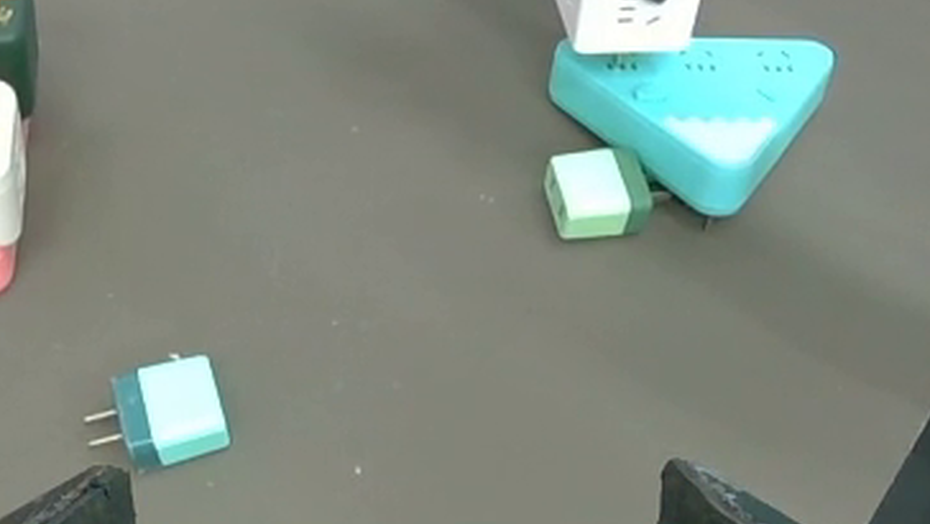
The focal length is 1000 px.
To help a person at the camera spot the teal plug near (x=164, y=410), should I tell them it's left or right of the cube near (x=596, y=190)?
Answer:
Left
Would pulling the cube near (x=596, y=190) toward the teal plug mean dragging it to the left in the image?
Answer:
Yes
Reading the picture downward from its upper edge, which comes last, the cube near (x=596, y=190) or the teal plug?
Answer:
The teal plug
